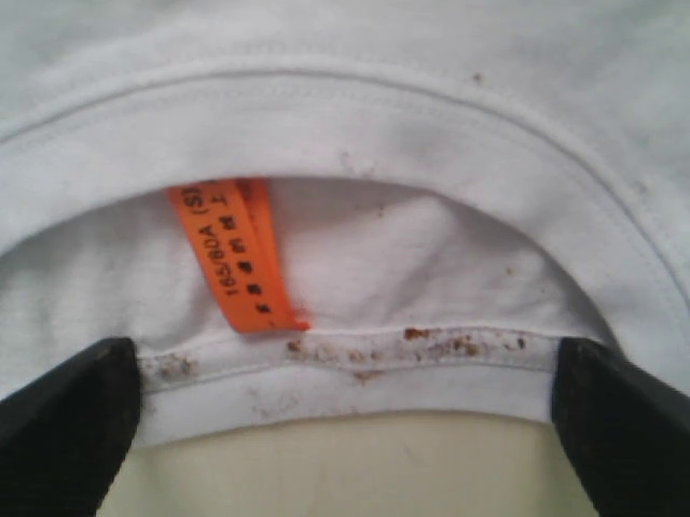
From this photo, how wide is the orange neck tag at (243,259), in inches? roughly 0.6 inches
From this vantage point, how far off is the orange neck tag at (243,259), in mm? Roughly 102 millimeters from the viewpoint.
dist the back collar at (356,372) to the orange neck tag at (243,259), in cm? Looks like 3.6 centimeters.
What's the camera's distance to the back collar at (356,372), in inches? About 4.6 inches from the camera.
